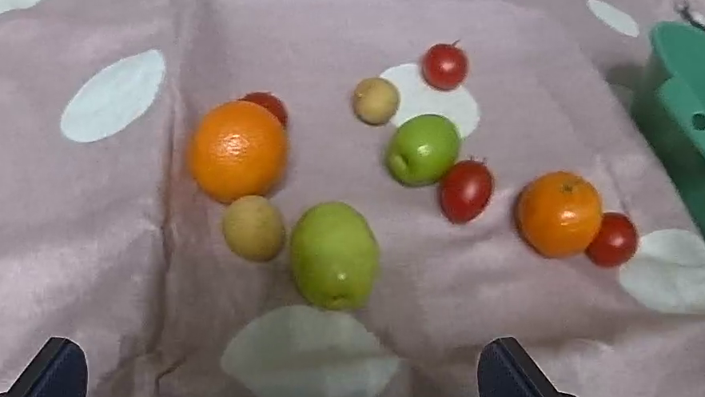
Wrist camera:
Q: Sweeping across the picture rightward, which of the green apple or the big orange seen at (238, 151) gets touched first?
A: The big orange
Q: Suppose the image were accidentally flipped horizontally. Would the small tan fruit seen at (253, 227) then show up to the left or right of the green apple?
A: Right
